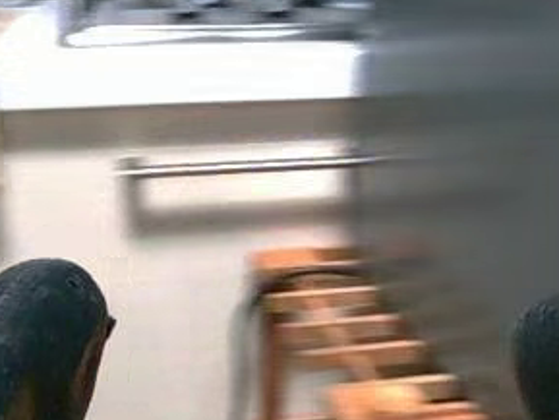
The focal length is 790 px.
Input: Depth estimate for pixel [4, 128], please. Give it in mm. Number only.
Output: 552
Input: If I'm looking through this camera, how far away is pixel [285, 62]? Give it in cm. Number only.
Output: 58.4
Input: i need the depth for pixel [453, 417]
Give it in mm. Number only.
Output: 429
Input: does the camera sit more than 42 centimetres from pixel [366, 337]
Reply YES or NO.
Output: YES
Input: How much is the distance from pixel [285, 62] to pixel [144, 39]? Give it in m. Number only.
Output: 0.111
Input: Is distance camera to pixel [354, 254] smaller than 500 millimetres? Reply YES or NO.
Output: NO
